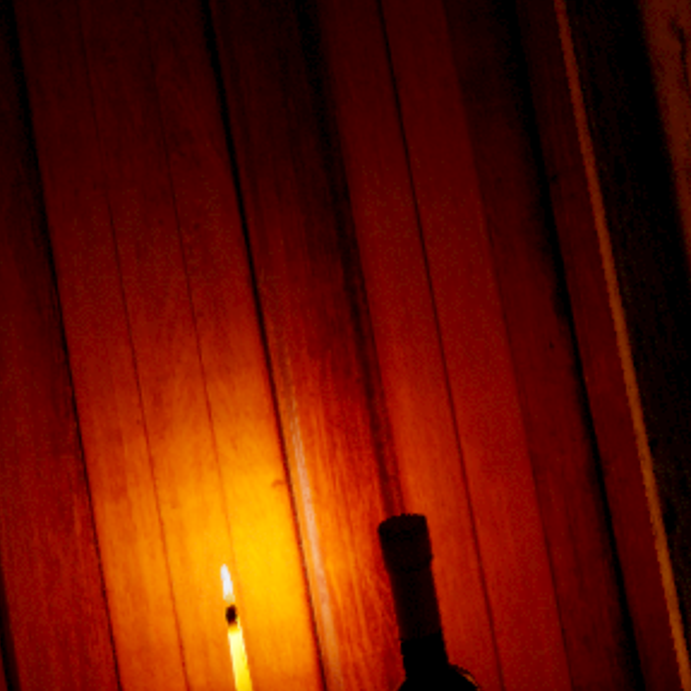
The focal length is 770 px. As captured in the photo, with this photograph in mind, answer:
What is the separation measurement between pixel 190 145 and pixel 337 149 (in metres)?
0.22

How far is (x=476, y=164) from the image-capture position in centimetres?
112

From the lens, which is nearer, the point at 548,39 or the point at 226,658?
the point at 548,39

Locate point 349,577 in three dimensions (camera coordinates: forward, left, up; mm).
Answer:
(1241, -18, -331)

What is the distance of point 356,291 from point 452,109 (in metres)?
0.31

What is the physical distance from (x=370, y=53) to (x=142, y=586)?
871 millimetres

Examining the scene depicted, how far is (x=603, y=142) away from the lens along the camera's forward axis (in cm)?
59

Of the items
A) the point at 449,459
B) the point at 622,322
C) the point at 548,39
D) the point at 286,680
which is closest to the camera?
the point at 622,322

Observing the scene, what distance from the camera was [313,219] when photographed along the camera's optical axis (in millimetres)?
1172

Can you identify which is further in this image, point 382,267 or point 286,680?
point 286,680

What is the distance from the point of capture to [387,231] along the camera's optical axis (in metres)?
1.16

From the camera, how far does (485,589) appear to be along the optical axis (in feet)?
3.97

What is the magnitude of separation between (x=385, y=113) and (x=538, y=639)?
32.2 inches

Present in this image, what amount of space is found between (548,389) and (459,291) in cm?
20

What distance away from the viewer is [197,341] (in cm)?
123

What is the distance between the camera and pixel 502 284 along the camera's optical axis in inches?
44.9

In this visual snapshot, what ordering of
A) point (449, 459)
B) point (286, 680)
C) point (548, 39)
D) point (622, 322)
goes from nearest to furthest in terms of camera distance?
point (622, 322) < point (548, 39) < point (449, 459) < point (286, 680)

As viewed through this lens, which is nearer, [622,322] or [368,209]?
[622,322]

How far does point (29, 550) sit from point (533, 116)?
100 centimetres

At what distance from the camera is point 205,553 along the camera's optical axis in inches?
50.0

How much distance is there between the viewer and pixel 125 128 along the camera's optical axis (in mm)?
1198

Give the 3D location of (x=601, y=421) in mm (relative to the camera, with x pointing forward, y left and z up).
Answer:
(1147, -388, -108)

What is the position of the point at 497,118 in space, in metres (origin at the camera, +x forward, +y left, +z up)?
(1.11, -0.23, 0.35)
